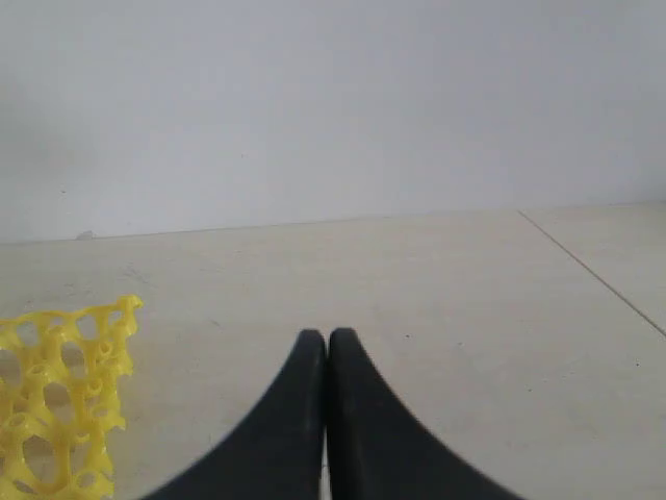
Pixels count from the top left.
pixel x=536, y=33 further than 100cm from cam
Nope.

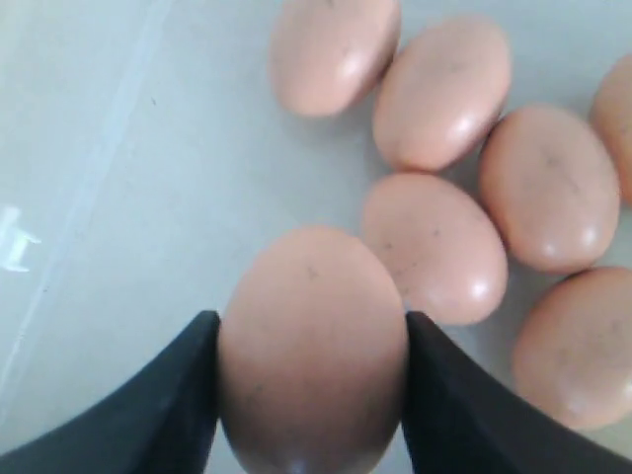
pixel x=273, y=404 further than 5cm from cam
Yep.

